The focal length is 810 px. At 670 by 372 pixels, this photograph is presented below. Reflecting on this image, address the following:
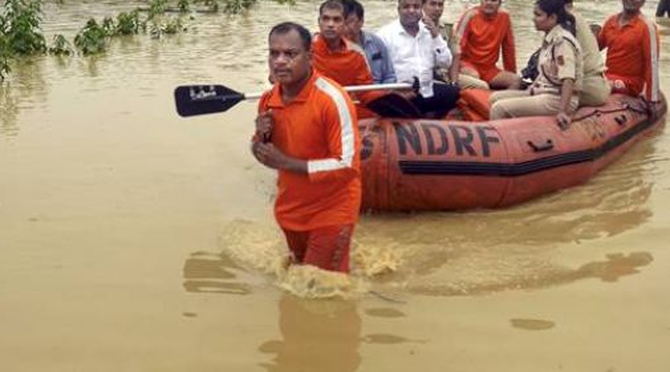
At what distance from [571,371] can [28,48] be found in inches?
402

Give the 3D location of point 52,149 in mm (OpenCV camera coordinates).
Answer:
(-2388, -312, 6970)

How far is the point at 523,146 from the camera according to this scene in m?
5.48

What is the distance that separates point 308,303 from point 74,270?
1378 mm

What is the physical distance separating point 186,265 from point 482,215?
6.51 feet

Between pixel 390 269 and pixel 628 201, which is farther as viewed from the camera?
pixel 628 201

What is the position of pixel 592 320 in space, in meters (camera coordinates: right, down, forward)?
(1.24, 0.65, 3.83)

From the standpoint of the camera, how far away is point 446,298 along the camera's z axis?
163 inches

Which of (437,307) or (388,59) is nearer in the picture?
(437,307)

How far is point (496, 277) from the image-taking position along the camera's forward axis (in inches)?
173

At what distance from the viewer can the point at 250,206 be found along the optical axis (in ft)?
18.7

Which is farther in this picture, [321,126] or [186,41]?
[186,41]

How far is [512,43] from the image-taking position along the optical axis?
784 cm

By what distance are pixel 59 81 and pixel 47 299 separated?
20.9 ft

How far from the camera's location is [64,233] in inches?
200

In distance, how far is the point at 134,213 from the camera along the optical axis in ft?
17.9

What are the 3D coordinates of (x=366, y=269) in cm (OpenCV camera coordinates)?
(18, 46, 447)

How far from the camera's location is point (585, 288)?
4197 millimetres

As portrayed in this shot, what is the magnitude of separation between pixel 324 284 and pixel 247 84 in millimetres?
6456

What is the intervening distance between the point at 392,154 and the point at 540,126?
4.10 feet

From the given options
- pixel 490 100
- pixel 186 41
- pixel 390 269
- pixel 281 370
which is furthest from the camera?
pixel 186 41

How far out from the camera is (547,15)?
5814 mm

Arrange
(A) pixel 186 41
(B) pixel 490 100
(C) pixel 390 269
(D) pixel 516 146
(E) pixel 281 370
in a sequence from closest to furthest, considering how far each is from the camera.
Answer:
1. (E) pixel 281 370
2. (C) pixel 390 269
3. (D) pixel 516 146
4. (B) pixel 490 100
5. (A) pixel 186 41
